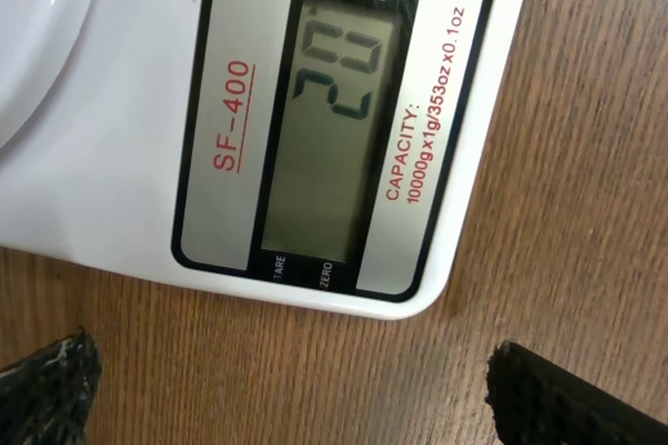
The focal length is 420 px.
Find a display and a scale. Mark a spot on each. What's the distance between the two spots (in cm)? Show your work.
Display: pixel (347, 34), depth ≈ 8.3 cm
Scale: pixel (210, 136), depth ≈ 8.7 cm
Difference across the image ≈ 3.4 cm
Depth difference = 8.7 - 8.3 = 0.4 cm
Total distance = sqrt(difference across the image^2 + depth difference^2) = sqrt(3.4^2 + 0.4^2) = 3.4 cm
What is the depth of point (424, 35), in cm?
8.3
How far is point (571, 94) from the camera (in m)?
0.096
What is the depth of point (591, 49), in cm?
9.4
